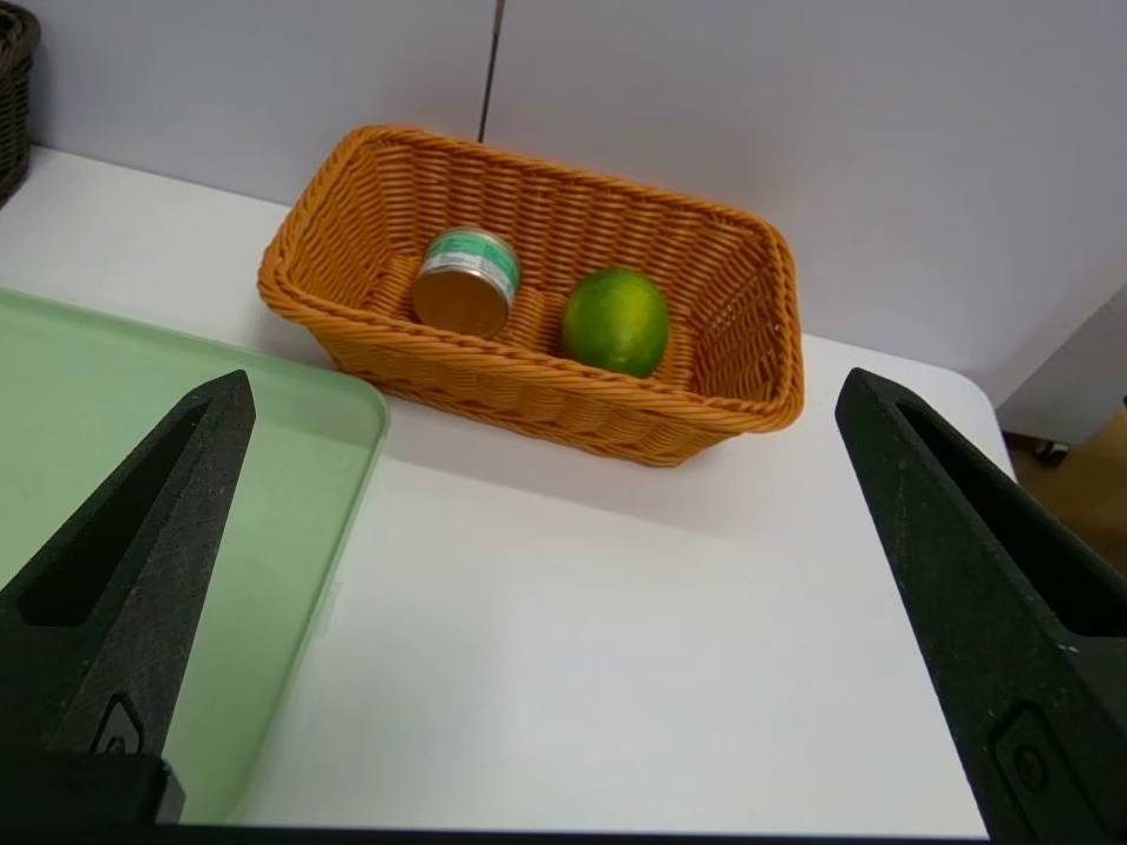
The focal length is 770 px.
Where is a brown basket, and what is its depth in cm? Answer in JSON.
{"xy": [410, 183], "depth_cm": 52.2}
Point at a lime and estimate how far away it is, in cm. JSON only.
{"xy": [614, 309], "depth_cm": 45.3}
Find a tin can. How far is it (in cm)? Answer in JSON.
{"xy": [467, 271], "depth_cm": 45.8}
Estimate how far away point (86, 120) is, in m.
0.566
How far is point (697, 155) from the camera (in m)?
0.493
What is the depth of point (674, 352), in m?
0.524
